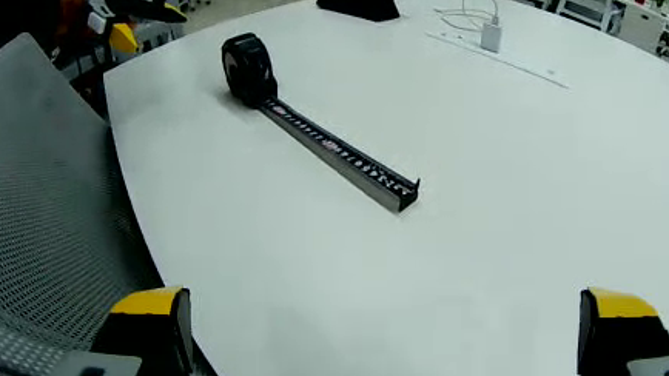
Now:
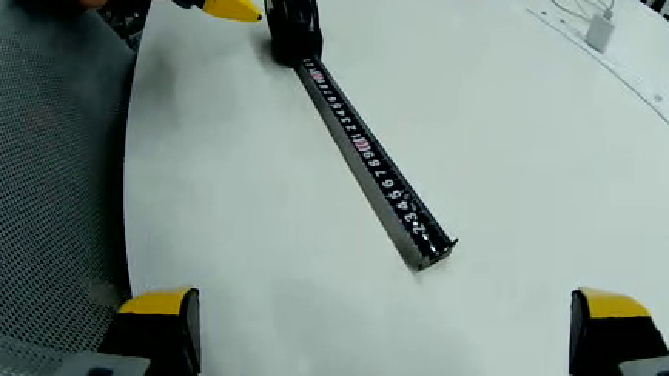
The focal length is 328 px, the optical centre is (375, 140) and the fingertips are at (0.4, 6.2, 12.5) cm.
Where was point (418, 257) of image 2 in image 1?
[396, 203]
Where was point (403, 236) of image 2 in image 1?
[380, 192]
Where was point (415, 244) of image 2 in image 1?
[392, 195]
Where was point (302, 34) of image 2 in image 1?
[261, 81]
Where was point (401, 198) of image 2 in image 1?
[371, 169]
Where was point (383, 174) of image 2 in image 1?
[353, 159]
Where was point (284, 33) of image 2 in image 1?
[246, 82]
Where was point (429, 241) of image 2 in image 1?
[399, 189]
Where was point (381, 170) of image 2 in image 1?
[350, 156]
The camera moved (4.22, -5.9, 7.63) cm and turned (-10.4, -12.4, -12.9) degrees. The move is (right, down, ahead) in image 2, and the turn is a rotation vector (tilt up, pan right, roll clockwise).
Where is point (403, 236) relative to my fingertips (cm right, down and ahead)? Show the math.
Same point in image 1: (380, 192)
Lens distortion: small
With the camera's turn undone = (380, 192) rotated by (10.4, 12.4, 12.9) degrees = (446, 141)
Disparity in y = 141 − 236 = -95 px
Pixels from centre = 141 − 140 = 1 px
Depth = (focal length × move down − pixels from centre × move ahead) / disparity = (328 × (-5.9) − 1 × 7.63) / (-95) = (-1935.2 − 7.63) / (-95) = -1942.83 / (-95) = 20.5 cm
Right of the camera ≈ 1.8 cm
Down from the camera ≈ 6.2 cm
From the fingertips = (right, down, depth) − fingertips = (1.8, 6.2, 20.5) − (0.4, 6.2, 12.5) = (1.4, 0.0, 8.0) cm
Between the fingers? no
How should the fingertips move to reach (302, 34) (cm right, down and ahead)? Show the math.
Same point in image 1: (261, 81)
Lens distortion: small
With the camera's turn undone = (261, 81) rotated by (10.4, 12.4, 12.9) degrees = (354, 5)
Disparity in x = 354 − 302 = 52 px
Pixels from centre = 354 − 375 = -21 px
Depth = (focal length × move right − pixels from centre × move ahead) / disparity = (328 × 4.22 − (-21) × 7.63) / 52 = (1384.16 − (-160.23)) / 52 = 1544.39 / 52 = 29.7 cm
Right of the camera ≈ -6.9 cm
Down from the camera ≈ -10.1 cm
From the fingertips = (right, down, depth) − fingertips = (-6.9, -10.1, 29.7) − (0.4, 6.2, 12.5) = (-7.3, -16.3, 17.2) cm
Between the fingers? no
